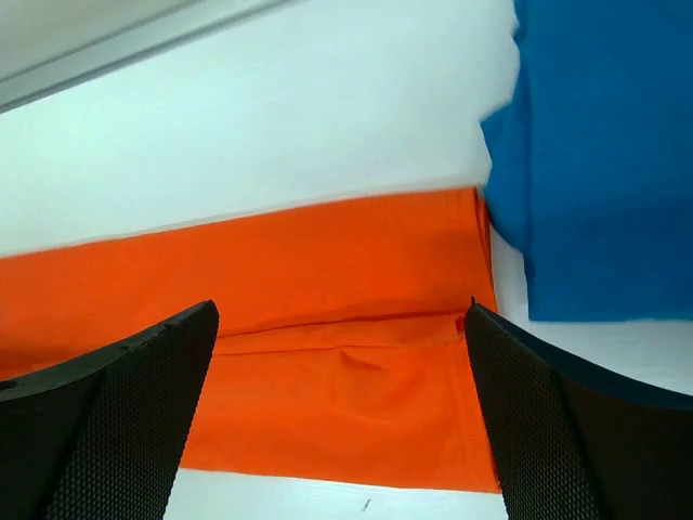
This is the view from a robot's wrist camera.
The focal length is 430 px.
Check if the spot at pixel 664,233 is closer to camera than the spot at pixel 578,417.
no

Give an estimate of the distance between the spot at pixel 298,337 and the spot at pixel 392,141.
about 15.3 cm

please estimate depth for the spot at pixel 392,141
about 28.5 cm

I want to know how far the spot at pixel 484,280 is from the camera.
about 26.3 cm

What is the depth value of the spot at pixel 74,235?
about 38.5 cm

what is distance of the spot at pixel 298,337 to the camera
about 30.9 cm

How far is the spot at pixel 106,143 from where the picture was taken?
about 37.0 cm

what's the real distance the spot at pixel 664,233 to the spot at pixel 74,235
about 44.8 cm

